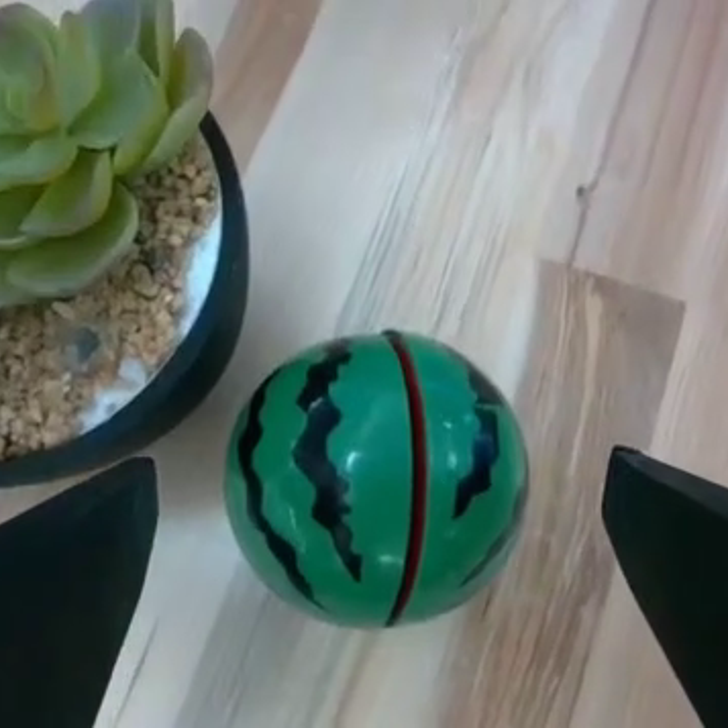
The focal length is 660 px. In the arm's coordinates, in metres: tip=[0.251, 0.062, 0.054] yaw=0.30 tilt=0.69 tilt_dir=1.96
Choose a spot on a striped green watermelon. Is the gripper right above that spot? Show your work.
Striped green watermelon: pixel (378, 470)
Spot straight below the gripper: (375, 488)
Gap right in the picture ~ 0.001 m
Gap up in the picture ~ 0.003 m
Picture right, in the arm's axes = (cos(yaw), sin(yaw)) = (cos(0.30), sin(0.30)) = (0.955, 0.296)
Picture up, in the arm's axes = (-sin(yaw), cos(yaw)) = (-0.296, 0.955)
Move = gap right * picture right + gap up * picture up = 0.001 * (0.955, 0.296) + 0.003 * (-0.296, 0.955) = (0.000, 0.003) m
New position = tip + move = (0.251, 0.062) + (0.000, 0.003) = (0.251, 0.065) m
Length of the move = sqrt(0.000**2 + 0.003**2) = 0.003 m
Lined up (within 0.02 m)? 0.003 < 0.02, so yes
